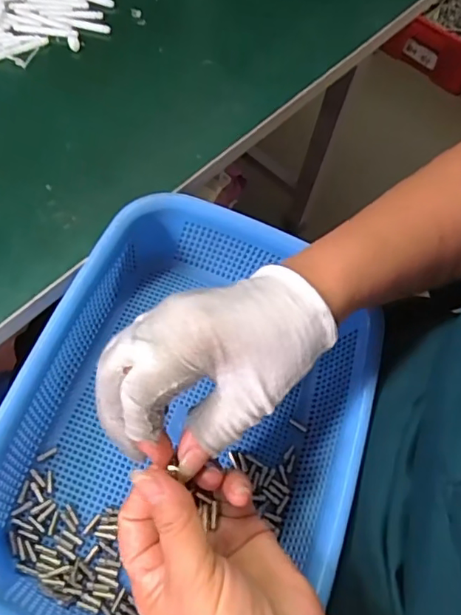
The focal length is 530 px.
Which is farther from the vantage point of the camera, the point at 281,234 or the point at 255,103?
the point at 255,103

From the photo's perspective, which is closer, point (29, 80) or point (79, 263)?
point (79, 263)

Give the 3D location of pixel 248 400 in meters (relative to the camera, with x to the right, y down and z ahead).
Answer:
(0.008, 0.045, 0.267)

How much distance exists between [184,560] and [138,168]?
27.5 cm

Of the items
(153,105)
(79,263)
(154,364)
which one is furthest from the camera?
(153,105)

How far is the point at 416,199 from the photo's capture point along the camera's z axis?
33.2 cm

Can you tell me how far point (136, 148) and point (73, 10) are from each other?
16.9cm

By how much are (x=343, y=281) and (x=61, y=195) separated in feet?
0.72

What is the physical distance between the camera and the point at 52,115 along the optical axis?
41.5cm

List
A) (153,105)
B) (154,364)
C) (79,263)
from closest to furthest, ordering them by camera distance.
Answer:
(154,364)
(79,263)
(153,105)

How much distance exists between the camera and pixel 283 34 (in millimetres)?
491

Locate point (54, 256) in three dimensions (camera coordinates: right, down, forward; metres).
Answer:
(-0.126, -0.036, 0.362)

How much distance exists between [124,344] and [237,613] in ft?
0.44

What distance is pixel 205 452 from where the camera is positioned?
0.28m

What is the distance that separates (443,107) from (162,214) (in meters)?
1.43

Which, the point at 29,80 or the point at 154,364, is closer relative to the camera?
the point at 154,364

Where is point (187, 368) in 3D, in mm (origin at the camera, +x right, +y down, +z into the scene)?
(-22, 29, 255)

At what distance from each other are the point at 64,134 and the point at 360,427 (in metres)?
0.31

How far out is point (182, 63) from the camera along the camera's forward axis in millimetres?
449

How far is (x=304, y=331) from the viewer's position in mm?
272

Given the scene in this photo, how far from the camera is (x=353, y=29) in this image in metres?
0.49

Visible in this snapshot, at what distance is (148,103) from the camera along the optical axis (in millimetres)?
428

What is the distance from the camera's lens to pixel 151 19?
46.8 cm
